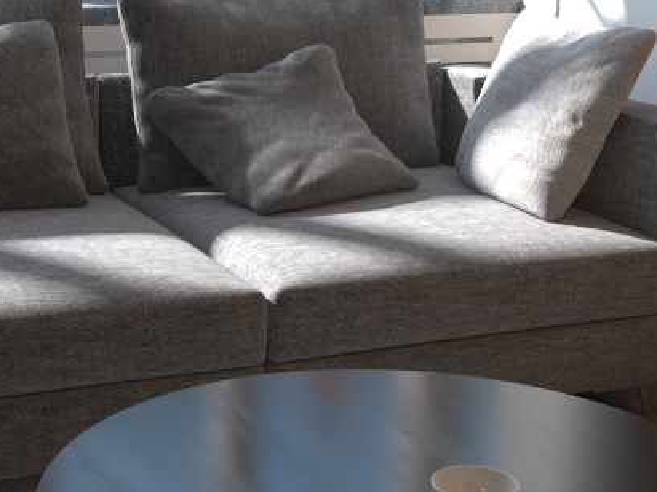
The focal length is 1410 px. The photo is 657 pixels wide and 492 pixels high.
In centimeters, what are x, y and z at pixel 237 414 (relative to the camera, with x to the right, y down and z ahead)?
(-12, 22, 183)

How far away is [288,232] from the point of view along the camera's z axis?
2.93 meters

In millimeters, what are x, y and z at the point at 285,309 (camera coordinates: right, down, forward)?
(-81, 119, 2646)

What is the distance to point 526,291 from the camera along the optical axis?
9.48ft

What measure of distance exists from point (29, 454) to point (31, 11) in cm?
120

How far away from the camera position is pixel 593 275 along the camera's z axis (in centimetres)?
296

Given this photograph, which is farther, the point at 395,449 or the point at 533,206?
the point at 533,206

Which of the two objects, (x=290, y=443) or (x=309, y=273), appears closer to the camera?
(x=290, y=443)

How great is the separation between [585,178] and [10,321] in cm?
136

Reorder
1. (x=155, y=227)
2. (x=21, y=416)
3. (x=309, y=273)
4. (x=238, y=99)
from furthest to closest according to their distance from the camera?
(x=238, y=99)
(x=155, y=227)
(x=309, y=273)
(x=21, y=416)

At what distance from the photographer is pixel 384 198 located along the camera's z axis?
3.22 m

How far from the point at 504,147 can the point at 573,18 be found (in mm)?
889

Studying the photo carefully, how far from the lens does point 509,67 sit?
10.9 ft

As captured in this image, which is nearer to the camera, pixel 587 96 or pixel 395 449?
pixel 395 449

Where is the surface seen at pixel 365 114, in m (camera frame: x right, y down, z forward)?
(0.09, -0.32, 3.52)

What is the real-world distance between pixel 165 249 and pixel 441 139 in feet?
4.22

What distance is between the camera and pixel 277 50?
11.3ft

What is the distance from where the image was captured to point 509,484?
4.94 feet

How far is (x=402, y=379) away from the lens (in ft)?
6.51

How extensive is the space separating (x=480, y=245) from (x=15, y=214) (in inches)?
38.4

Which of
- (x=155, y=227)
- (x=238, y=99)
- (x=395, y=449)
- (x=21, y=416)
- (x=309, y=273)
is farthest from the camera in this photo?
(x=238, y=99)

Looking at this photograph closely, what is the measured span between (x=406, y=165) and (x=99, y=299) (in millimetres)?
1308

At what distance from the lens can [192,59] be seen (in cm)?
335
